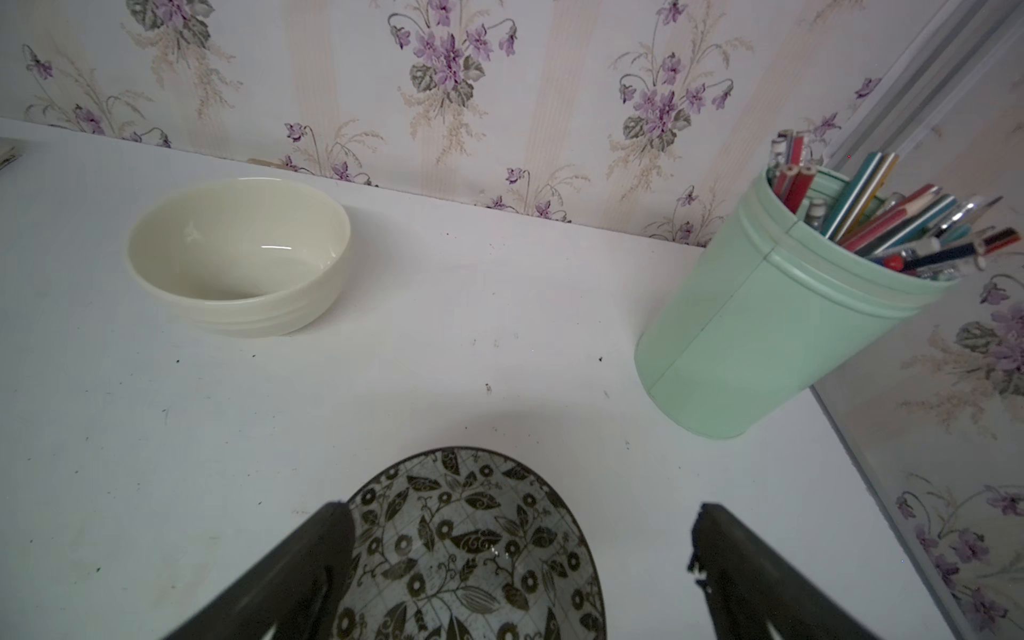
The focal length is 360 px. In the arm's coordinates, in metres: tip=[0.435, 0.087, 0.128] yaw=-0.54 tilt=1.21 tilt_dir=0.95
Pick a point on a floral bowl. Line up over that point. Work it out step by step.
Floral bowl: at (471, 556)
Spot straight below the gripper: (471, 591)
Gap right in the image ≈ -0.002 m
Gap up in the image ≈ 0.013 m
Image right, in the arm's axes = (cos(yaw), sin(yaw)) = (cos(-0.54), sin(-0.54)) = (0.858, -0.514)
Image up, in the arm's axes = (-sin(yaw), cos(yaw)) = (0.514, 0.858)
Move = gap right * image right + gap up * image up = -0.002 * (0.858, -0.514) + 0.013 * (0.514, 0.858) = (0.005, 0.012) m
Goal = tip + move = (0.435, 0.087) + (0.005, 0.012) = (0.440, 0.099) m
Length of the move = sqrt(0.005^2 + 0.012^2) = 0.013 m
Lined up to begin with (within 0.02 m)? 0.013 < 0.02, so yes
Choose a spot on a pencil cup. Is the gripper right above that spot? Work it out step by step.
Pencil cup: at (780, 305)
Spot straight below the gripper: (471, 591)
Gap right in the image ≈ 0.142 m
Gap up in the image ≈ 0.106 m
Image right, in the arm's axes = (cos(yaw), sin(yaw)) = (cos(-0.54), sin(-0.54)) = (0.858, -0.514)
Image up, in the arm's axes = (-sin(yaw), cos(yaw)) = (0.514, 0.858)
Move = gap right * image right + gap up * image up = 0.142 * (0.858, -0.514) + 0.106 * (0.514, 0.858) = (0.176, 0.018) m
Goal = tip + move = (0.435, 0.087) + (0.176, 0.018) = (0.611, 0.105) m
Length of the move = sqrt(0.176^2 + 0.018^2) = 0.177 m
Lined up (within 0.02 m)? 0.177 >= 0.02, so no
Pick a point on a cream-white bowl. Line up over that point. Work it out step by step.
Cream-white bowl: at (236, 249)
Spot straight below the gripper: (471, 591)
Gap right in the image ≈ -0.195 m
Gap up in the image ≈ 0.190 m
Image right, in the arm's axes = (cos(yaw), sin(yaw)) = (cos(-0.54), sin(-0.54)) = (0.858, -0.514)
Image up, in the arm's axes = (-sin(yaw), cos(yaw)) = (0.514, 0.858)
Move = gap right * image right + gap up * image up = -0.195 * (0.858, -0.514) + 0.190 * (0.514, 0.858) = (-0.070, 0.263) m
Goal = tip + move = (0.435, 0.087) + (-0.070, 0.263) = (0.365, 0.350) m
Length of the move = sqrt((-0.070)^2 + 0.263^2) = 0.272 m
Lined up to begin with (within 0.02 m)? 0.272 >= 0.02, so no
